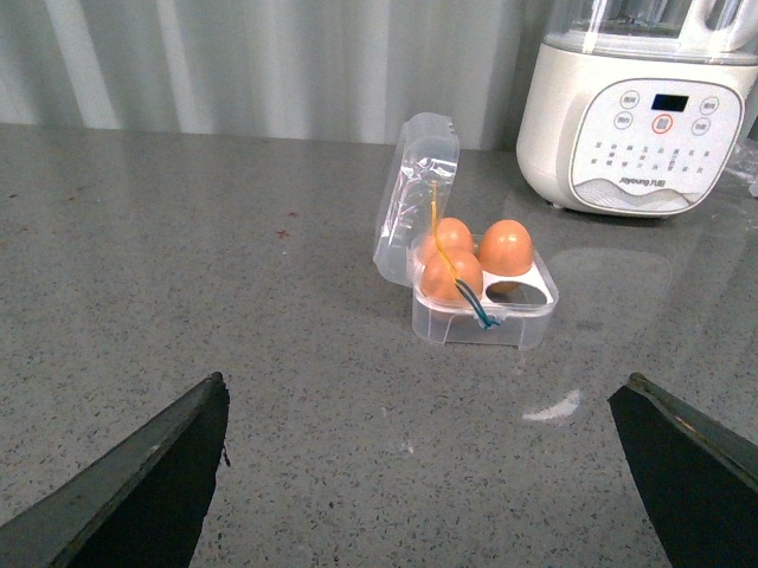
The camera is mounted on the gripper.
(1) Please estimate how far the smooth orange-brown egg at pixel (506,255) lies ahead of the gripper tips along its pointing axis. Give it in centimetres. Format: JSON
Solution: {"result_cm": 23.7}
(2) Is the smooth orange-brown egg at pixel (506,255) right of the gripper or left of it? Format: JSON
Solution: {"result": "right"}
